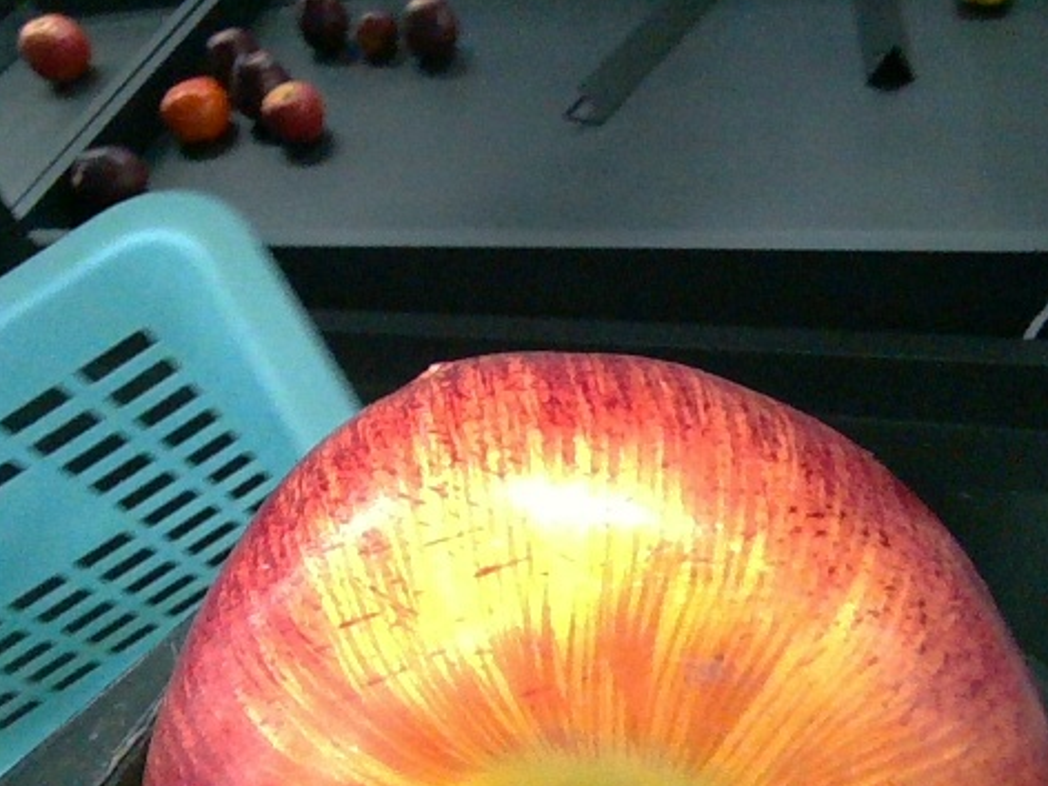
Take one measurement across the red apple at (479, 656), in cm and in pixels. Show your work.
Real size ~ 6.4 cm
Endpoints: (183, 656), (1022, 656)
Size in pixels = 1022 - 183 = 839 px
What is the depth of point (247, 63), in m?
1.124
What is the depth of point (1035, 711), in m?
0.065
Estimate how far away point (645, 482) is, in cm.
6.0
